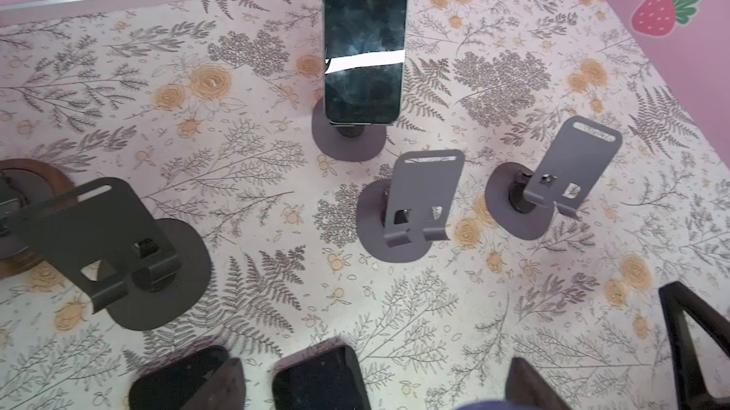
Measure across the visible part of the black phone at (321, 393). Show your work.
Actual span ≈ 7.2 cm
Opposite edges: (275, 406), (363, 382)
Span in pixels = √((363 - 275)² + (406 - 382)²) = 91 px
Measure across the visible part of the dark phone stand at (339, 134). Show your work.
Actual span ≈ 8.1 cm
Opposite edges: (311, 122), (380, 151)
Span in pixels = √((380 - 311)² + (151 - 122)²) = 75 px
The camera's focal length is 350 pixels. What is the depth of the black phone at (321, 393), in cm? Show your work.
Distance from the camera = focal length · actual span / span in pixels = 350 · 7.2 / 91 = 27.7 cm
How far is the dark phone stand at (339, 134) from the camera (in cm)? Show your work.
Distance from the camera = focal length · actual span / span in pixels = 350 · 8.1 / 75 = 37.8 cm
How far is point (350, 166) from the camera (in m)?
0.367
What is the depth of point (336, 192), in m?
0.353
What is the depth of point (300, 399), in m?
0.277
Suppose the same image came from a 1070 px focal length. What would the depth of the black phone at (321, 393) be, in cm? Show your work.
Distance from the camera = focal length · actual span / span in pixels = 1070 · 7.2 / 91 = 84.7 cm
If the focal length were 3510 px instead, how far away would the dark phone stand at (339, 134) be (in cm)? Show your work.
Distance from the camera = focal length · actual span / span in pixels = 3510 · 8.1 / 75 = 379.1 cm
